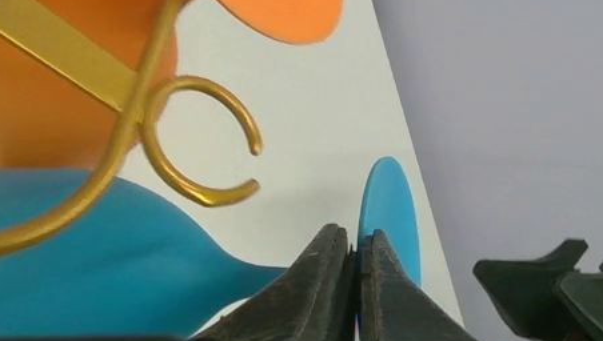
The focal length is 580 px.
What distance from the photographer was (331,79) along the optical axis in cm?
81.5

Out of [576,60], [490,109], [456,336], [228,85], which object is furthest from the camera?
[490,109]

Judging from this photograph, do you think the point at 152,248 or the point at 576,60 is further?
the point at 576,60

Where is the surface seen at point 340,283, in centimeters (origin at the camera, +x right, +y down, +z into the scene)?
(0.7, 2.1, 10.6)

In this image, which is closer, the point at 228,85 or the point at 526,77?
the point at 228,85

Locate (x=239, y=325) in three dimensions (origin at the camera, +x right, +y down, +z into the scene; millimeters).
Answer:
(-9, 23, 86)

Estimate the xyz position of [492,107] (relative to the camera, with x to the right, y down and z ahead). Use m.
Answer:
(0.307, -0.102, 0.897)

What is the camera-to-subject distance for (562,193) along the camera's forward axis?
834 mm

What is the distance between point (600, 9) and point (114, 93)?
83.5 centimetres

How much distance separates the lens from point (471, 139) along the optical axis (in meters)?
0.92

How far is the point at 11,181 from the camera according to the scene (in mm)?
197

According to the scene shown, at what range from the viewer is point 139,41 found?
0.21 metres

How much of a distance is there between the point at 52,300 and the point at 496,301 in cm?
36.1

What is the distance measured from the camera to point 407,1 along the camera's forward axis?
985mm

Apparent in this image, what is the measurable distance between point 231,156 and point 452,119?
1.490 feet

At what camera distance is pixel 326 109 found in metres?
0.79

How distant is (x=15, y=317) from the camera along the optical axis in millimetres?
168

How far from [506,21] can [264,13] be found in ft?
2.63

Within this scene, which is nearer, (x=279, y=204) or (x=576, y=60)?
(x=279, y=204)

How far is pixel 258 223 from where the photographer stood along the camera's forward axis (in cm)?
63.1

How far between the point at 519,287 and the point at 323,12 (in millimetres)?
337

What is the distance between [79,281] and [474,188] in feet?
2.70

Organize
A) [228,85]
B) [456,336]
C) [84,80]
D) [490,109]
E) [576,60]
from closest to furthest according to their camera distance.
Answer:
[456,336] < [84,80] < [228,85] < [576,60] < [490,109]
